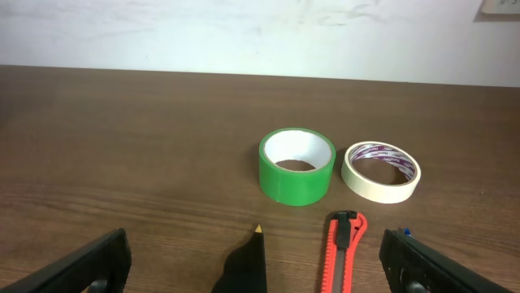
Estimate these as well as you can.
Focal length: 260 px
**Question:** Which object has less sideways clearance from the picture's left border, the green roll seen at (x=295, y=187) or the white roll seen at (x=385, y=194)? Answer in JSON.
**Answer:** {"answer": "the green roll"}

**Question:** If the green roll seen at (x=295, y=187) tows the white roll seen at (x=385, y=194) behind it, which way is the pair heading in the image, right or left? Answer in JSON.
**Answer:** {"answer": "left"}

